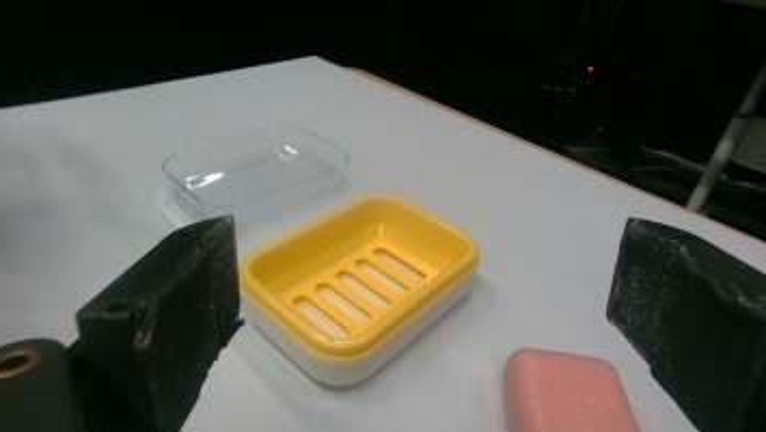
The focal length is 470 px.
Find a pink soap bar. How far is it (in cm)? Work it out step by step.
Location: (572, 426)
Edges: (508, 414), (633, 414)
Size in pixels = 633 − 508 = 125 px
Real size ≈ 5.4 cm
Depth = focal length × real size ÷ size in pixels = 470 × 5.4 ÷ 125 = 20.3 cm
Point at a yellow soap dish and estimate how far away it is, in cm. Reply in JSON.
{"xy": [357, 281], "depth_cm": 29.5}
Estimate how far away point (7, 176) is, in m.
0.383
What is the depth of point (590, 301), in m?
0.310
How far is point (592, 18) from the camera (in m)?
1.679
